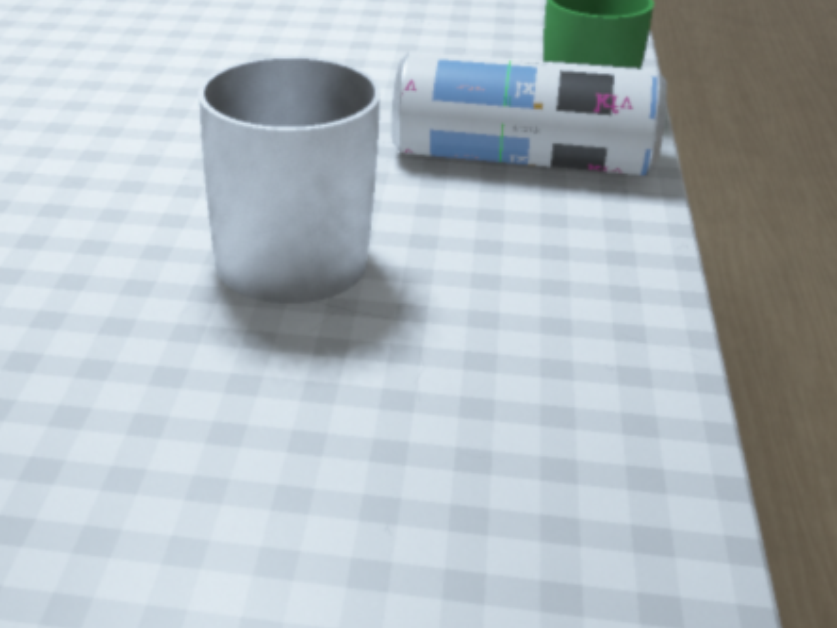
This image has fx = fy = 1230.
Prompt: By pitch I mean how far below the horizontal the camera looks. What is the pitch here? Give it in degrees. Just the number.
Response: 34

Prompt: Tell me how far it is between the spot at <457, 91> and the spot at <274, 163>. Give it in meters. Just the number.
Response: 0.158

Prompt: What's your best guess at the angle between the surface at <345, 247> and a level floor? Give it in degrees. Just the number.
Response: 86

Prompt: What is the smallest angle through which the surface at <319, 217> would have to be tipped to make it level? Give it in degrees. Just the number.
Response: 87

